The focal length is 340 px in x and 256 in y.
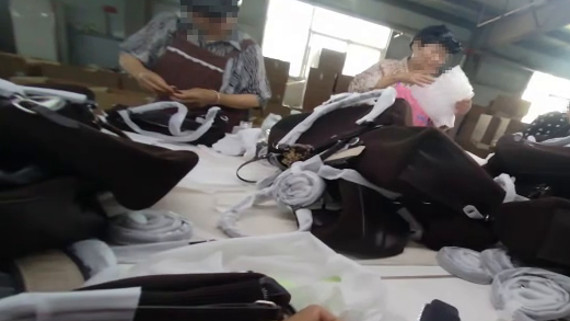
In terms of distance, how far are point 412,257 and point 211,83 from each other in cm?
122.1

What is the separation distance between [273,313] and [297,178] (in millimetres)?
381

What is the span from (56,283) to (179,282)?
135 mm

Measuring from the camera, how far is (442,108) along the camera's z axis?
1.363 metres

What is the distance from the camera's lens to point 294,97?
5963mm

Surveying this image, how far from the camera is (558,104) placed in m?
5.122

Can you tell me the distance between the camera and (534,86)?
17.953ft

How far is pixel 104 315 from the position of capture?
0.257 meters

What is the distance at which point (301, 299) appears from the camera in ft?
1.093

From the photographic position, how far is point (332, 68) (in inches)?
215.10

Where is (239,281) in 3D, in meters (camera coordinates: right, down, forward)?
(-0.039, 0.142, 0.307)

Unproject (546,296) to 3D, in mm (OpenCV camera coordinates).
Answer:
(350, 243, 362)

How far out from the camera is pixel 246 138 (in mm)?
1155

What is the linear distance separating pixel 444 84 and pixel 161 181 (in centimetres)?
121.8

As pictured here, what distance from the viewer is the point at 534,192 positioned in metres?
0.748

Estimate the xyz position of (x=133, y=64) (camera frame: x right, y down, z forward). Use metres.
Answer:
(-0.487, -0.421, 1.454)
